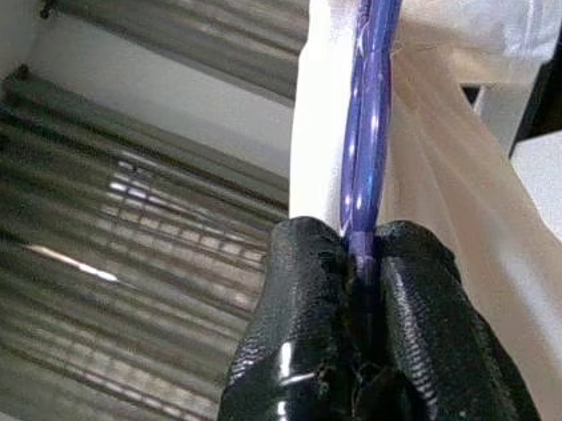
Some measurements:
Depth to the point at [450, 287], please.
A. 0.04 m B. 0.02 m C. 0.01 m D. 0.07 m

D.

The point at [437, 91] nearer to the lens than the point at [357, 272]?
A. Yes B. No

B.

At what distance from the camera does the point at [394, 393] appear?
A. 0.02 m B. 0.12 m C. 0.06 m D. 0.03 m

C.

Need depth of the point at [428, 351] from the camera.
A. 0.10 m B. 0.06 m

B.

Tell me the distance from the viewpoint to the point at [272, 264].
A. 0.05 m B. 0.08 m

B.

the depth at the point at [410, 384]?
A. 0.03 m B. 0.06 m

B.

